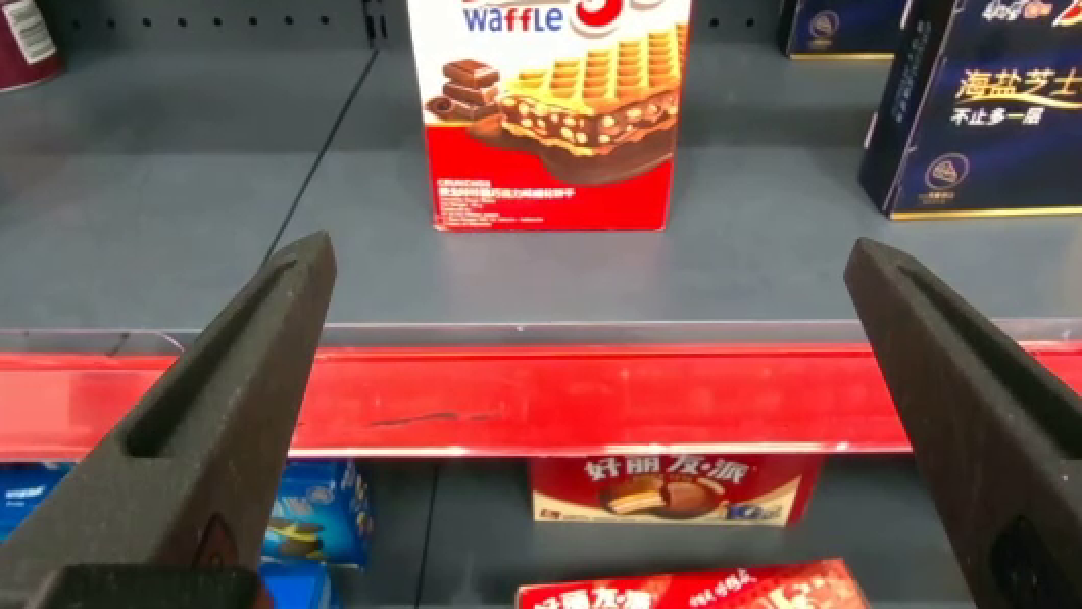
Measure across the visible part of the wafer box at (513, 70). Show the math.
True span ~ 9.5 cm
Endpoints: (417, 70), (684, 70)
Span in pixels = 684 - 417 = 267 px
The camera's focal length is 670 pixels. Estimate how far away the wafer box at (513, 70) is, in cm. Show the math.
Depth = focal length * true span / span in pixels = 670 * 9.5 / 267 = 23.8 cm
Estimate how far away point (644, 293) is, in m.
0.247
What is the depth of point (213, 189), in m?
0.311
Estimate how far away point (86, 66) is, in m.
0.445
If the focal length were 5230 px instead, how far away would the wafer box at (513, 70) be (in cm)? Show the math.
Depth = focal length * true span / span in pixels = 5230 * 9.5 / 267 = 186.1 cm
